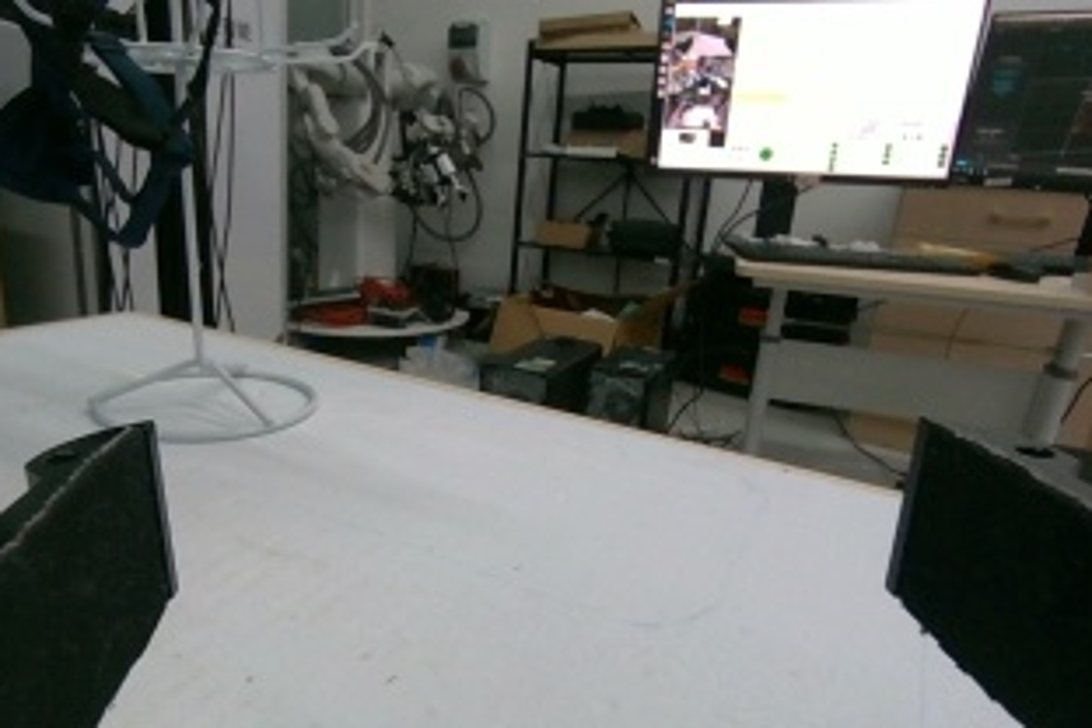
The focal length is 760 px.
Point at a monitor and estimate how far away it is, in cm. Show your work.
Pixel: (806, 89)
Opposite edges: (656, 80), (963, 93)
Apparent size = √((963 − 656)² + (93 − 80)²) = 307 px
Actual size ≈ 59.0 cm
Distance = focal length × actual size ÷ apparent size = 760 × 59.0 ÷ 307 = 146.1 cm
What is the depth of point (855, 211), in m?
2.550
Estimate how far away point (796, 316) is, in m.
2.496
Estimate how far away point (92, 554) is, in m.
0.074
